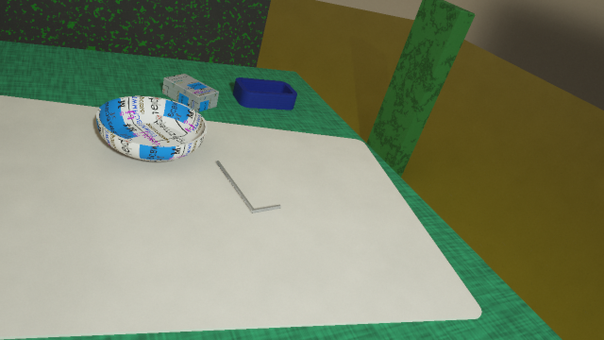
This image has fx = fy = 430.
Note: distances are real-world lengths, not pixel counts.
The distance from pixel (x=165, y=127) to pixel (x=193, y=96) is 74 mm.
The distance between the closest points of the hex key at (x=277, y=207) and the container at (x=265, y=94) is 150 mm.
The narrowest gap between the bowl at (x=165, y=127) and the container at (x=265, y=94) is 118 mm.
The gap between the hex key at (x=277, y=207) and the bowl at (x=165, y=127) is 22 mm.
